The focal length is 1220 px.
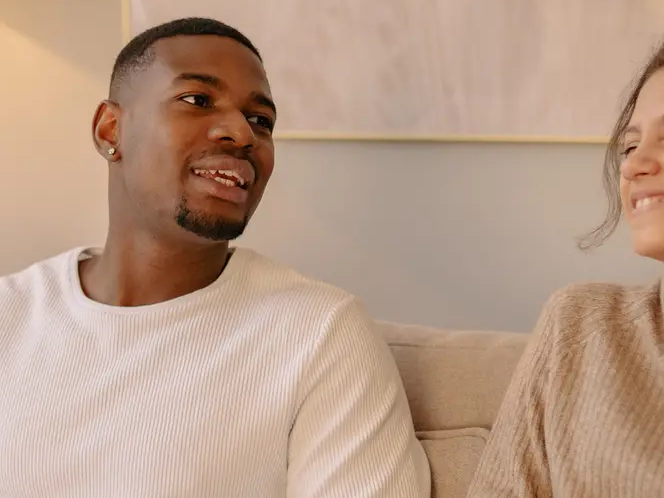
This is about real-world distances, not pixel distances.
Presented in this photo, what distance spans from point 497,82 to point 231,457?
752mm

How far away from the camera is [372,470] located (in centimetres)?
141

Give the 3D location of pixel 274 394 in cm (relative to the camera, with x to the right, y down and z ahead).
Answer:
(-7, 17, 146)

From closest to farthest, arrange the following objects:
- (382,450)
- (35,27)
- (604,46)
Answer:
1. (382,450)
2. (604,46)
3. (35,27)

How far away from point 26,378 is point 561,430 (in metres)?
0.66

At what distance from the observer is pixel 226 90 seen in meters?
1.56

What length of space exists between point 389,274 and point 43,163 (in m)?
0.72

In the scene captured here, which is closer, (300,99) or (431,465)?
(431,465)

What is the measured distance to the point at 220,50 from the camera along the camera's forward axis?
1.57 metres

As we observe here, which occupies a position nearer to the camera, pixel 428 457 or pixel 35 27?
pixel 428 457

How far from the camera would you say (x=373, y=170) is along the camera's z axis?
199cm

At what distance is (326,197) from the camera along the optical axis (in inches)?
80.4

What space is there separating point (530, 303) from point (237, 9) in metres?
0.67

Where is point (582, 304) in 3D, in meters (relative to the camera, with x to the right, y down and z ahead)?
(0.29, 0.07, 1.48)

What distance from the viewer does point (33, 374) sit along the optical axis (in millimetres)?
1539

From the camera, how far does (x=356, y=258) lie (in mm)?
2038

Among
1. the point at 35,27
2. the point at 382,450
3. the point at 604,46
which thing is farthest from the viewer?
the point at 35,27

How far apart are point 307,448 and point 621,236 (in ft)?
2.23

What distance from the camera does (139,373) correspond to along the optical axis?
1.50 m

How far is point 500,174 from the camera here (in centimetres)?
191

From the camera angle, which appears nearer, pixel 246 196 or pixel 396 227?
pixel 246 196

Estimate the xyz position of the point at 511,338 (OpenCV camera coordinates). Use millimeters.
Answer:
(239, 120, 1665)

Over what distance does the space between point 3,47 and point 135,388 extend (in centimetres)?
103
